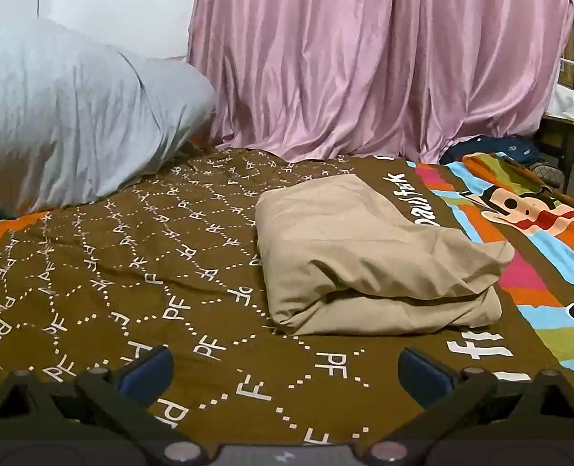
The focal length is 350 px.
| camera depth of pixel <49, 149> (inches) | 22.9 |
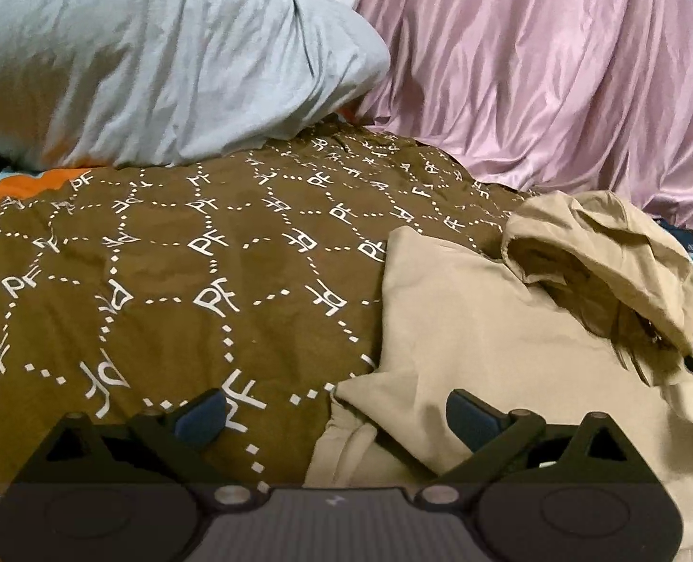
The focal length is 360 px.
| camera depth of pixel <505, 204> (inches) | 23.5 |
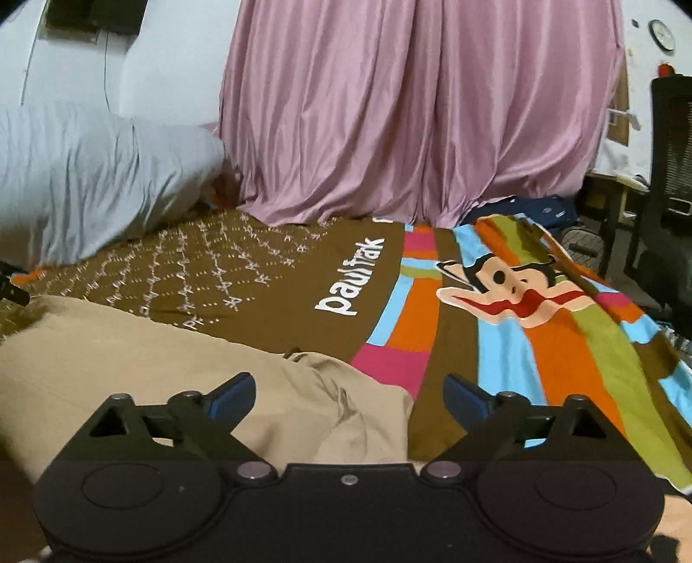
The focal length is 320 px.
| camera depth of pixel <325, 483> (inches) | 2.0 |
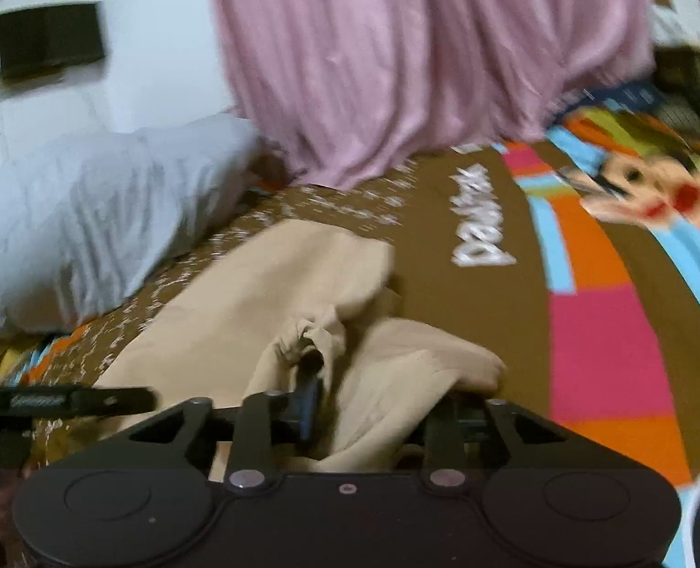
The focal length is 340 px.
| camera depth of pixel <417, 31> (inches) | 31.5 |
